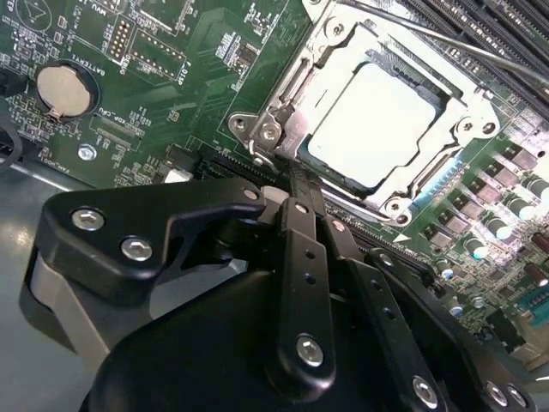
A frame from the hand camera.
Prompt: Depth reading at the framed cpu cover at 291,104 (inches)? Reply in plain English.
Response: I'd estimate 5 inches.

Prompt: Estimate the distance from the camera to point 395,235. Use inches. Reply in plain English.
Response: It's about 7 inches away.

Prompt: Is point 94,299 or point 334,104 the nearer one? Reply in plain English.
Response: It looks like point 94,299 is nearer.

